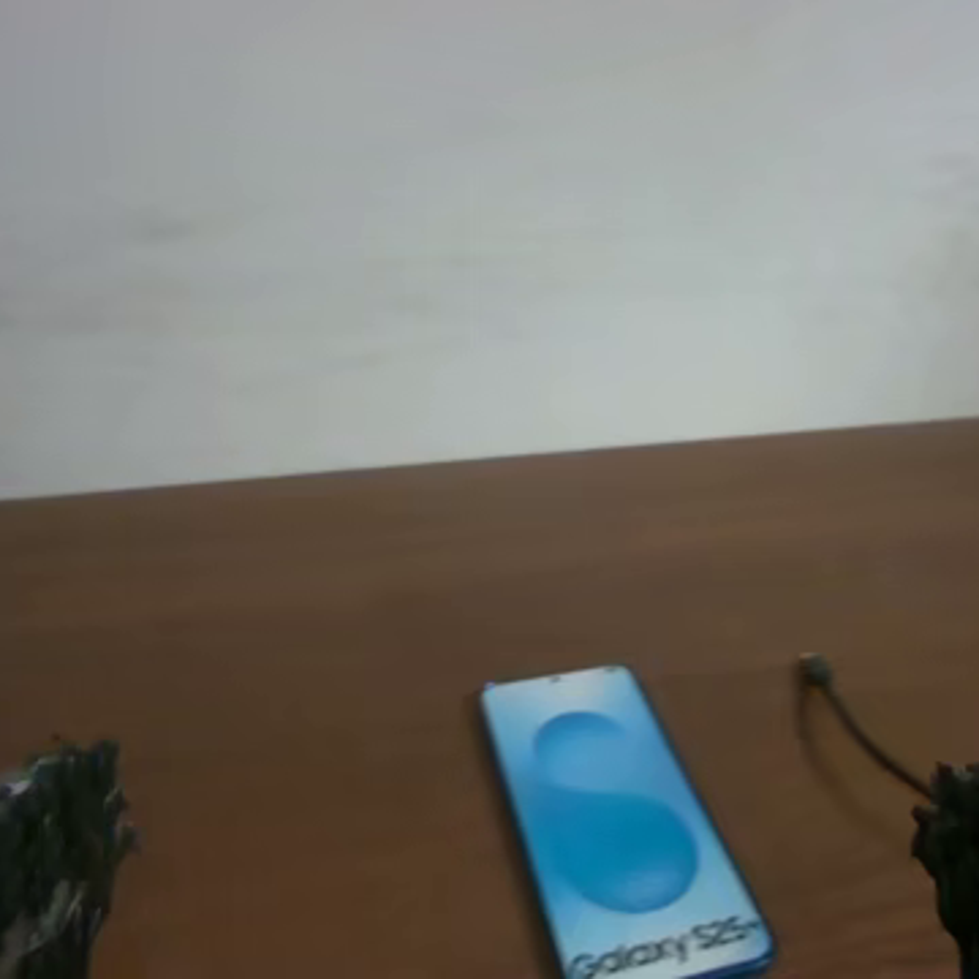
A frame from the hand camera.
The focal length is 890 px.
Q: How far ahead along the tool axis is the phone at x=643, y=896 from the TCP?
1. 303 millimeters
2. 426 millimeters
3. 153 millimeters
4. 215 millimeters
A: 3. 153 millimeters
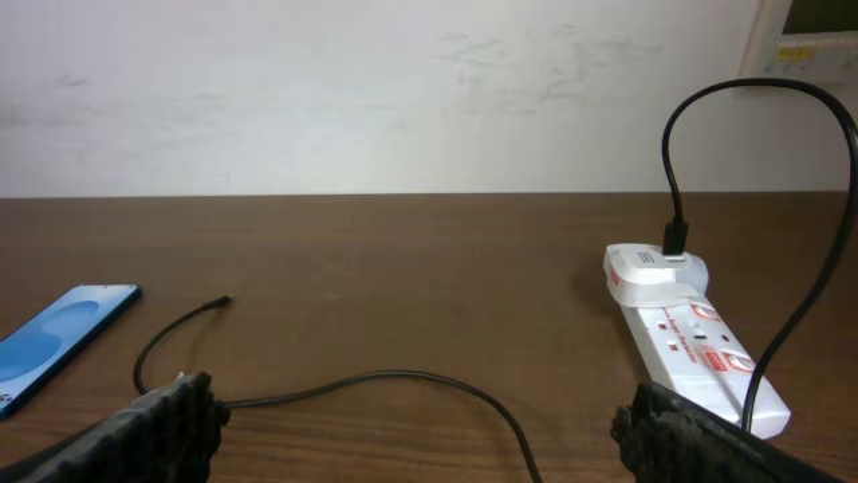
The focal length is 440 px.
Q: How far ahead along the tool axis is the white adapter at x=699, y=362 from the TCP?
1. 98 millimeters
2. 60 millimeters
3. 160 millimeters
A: 3. 160 millimeters
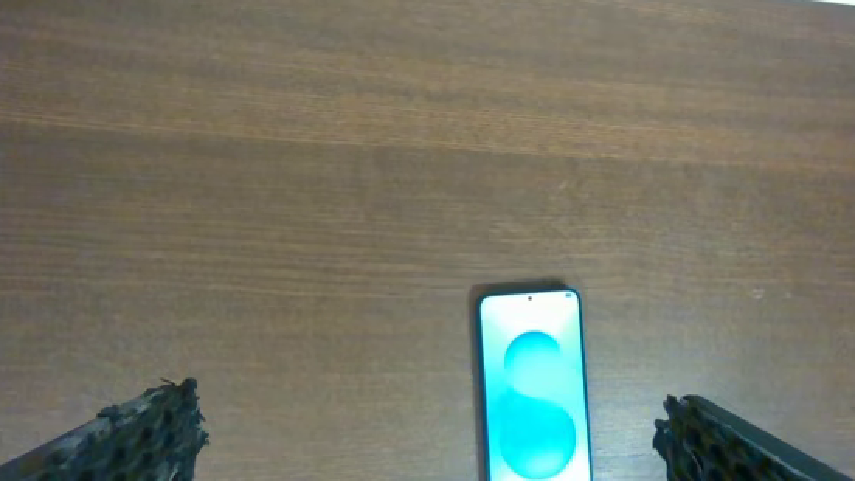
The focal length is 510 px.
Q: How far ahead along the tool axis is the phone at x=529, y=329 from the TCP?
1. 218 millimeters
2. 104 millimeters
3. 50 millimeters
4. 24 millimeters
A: 1. 218 millimeters
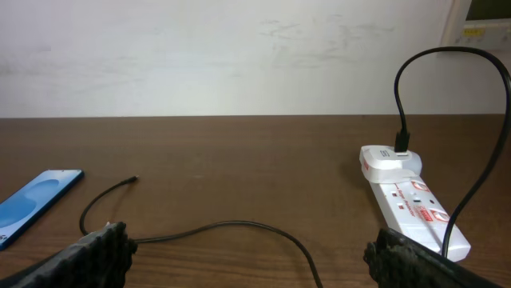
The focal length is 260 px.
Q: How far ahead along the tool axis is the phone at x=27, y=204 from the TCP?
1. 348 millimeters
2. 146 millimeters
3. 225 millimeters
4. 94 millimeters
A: 3. 225 millimeters
